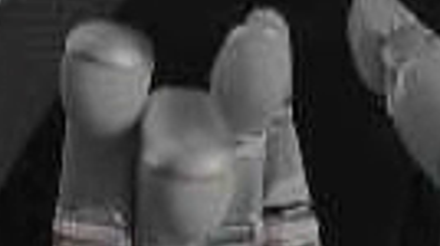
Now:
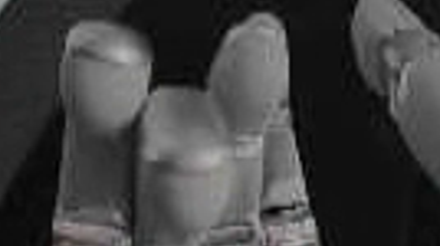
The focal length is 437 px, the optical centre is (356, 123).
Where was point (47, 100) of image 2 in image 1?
[43, 99]
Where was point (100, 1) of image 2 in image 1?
[94, 0]
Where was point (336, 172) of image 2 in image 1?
[330, 174]
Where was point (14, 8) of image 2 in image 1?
[7, 8]
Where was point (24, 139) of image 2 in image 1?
[17, 140]
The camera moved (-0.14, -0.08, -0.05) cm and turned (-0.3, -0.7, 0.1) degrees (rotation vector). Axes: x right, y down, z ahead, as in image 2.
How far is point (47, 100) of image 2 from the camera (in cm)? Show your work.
Match in image 1: (43, 99)
Lens distortion: too large to triangulate
Estimated depth: about 30.9 cm
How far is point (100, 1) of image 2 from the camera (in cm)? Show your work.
Match in image 1: (94, 0)
Lens distortion: too large to triangulate
Estimated depth: about 34.1 cm
